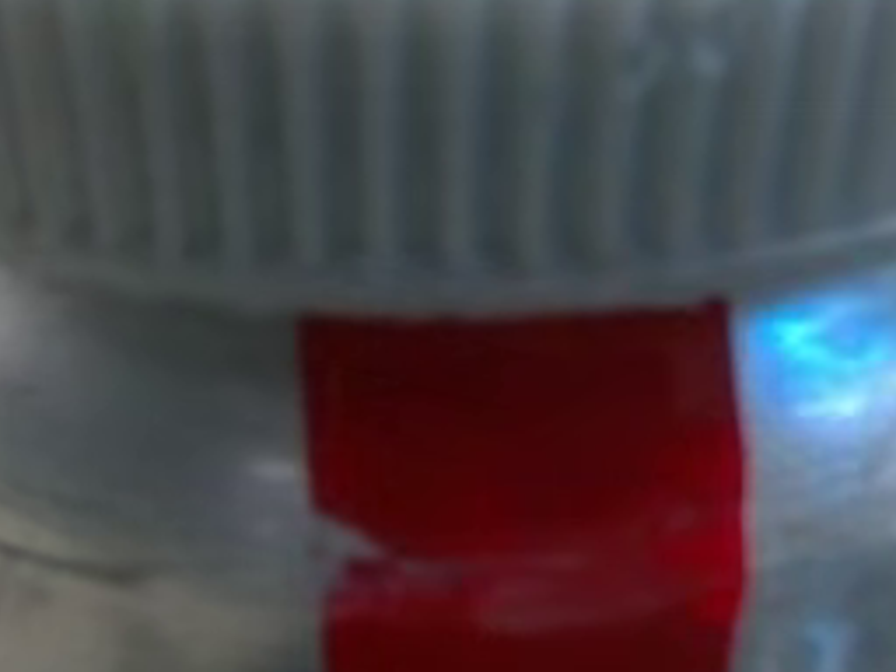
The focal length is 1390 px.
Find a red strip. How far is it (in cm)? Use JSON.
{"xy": [540, 470], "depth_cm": 5.5}
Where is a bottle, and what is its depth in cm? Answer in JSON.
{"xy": [460, 138], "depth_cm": 4.9}
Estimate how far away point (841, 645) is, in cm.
6.0
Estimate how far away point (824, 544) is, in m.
0.057
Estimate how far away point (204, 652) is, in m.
0.059
